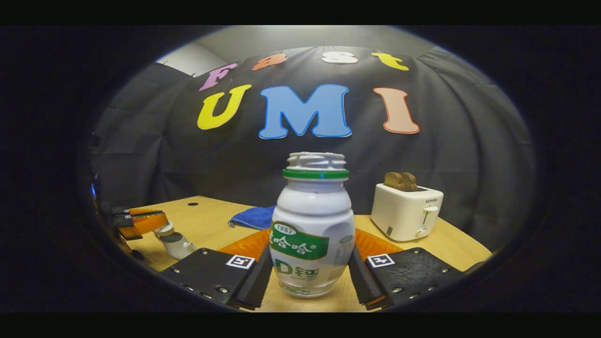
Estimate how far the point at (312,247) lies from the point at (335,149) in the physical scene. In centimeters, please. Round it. approximately 49 cm
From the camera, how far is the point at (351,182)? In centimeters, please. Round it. approximately 53 cm
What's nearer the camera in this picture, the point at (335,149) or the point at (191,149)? the point at (335,149)
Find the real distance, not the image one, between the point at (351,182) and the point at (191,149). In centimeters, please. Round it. approximately 88 cm
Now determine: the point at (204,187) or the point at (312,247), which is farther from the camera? the point at (204,187)
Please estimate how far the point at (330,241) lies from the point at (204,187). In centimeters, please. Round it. approximately 84 cm
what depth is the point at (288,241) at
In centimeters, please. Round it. approximately 8 cm
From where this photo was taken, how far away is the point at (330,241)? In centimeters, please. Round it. approximately 8 cm
